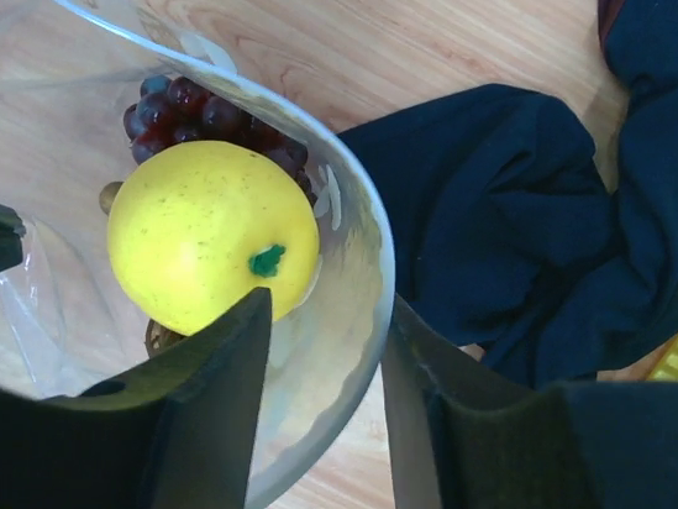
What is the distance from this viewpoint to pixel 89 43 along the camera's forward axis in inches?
13.20

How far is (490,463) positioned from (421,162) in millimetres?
305

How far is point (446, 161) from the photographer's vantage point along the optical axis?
13.17 inches

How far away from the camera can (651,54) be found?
0.284 metres

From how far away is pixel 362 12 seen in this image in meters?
0.334

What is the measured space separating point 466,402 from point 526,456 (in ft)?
0.093

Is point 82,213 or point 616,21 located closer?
point 616,21

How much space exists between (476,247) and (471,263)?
12mm

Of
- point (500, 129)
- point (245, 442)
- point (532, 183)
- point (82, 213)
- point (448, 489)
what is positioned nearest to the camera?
point (448, 489)

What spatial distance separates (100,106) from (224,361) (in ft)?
1.037

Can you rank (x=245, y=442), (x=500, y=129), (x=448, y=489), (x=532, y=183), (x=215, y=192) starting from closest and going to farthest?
1. (x=448, y=489)
2. (x=245, y=442)
3. (x=215, y=192)
4. (x=500, y=129)
5. (x=532, y=183)

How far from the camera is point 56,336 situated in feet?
1.167

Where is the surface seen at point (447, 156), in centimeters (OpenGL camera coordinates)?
(7.6, 6.9, -33.5)

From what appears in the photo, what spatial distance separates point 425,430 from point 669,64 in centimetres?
31.0

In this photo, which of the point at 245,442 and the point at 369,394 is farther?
the point at 369,394

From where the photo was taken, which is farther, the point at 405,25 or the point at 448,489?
the point at 405,25

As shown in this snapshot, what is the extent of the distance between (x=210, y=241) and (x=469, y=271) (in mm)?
197

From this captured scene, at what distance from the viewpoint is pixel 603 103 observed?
0.340m

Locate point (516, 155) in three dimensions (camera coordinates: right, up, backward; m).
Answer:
(0.112, 0.063, -0.299)

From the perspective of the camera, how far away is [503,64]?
33.8 cm

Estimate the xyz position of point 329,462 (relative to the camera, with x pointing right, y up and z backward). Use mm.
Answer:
(-7, -157, -366)

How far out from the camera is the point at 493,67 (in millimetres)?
338

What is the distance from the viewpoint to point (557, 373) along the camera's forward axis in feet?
0.983
